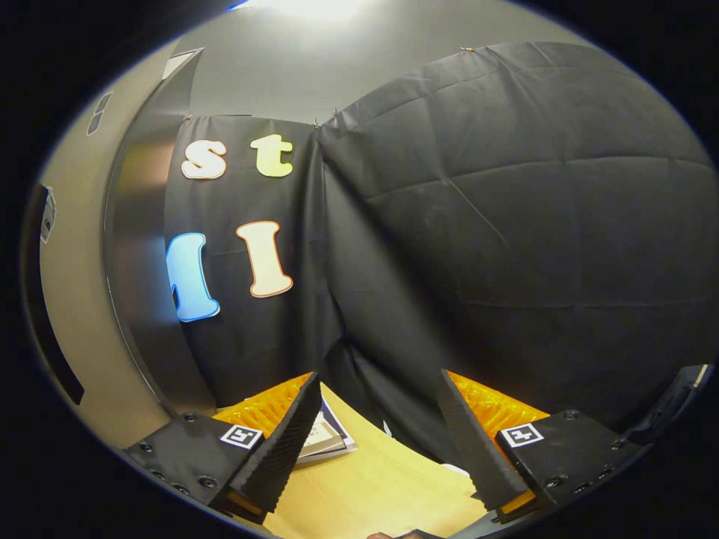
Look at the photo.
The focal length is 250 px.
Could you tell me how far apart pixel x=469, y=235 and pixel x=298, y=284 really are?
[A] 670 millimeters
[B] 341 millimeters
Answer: A
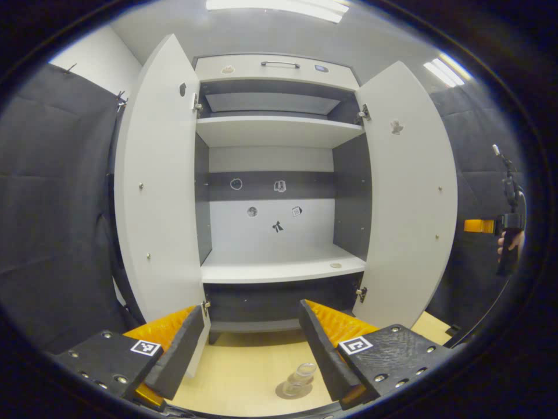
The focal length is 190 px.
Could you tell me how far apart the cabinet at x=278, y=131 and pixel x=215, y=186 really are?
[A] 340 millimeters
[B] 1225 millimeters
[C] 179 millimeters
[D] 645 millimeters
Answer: A
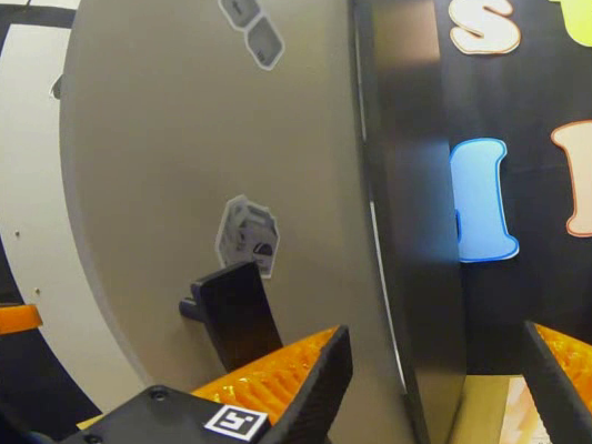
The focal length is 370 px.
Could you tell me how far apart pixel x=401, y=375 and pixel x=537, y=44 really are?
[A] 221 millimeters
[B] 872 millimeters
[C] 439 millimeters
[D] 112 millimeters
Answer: B
